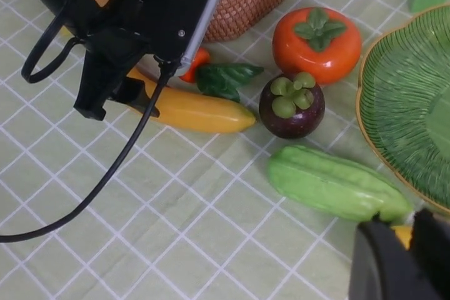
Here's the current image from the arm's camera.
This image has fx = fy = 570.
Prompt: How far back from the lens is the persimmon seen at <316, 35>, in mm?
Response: 555

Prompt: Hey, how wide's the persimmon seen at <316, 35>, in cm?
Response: 8.5

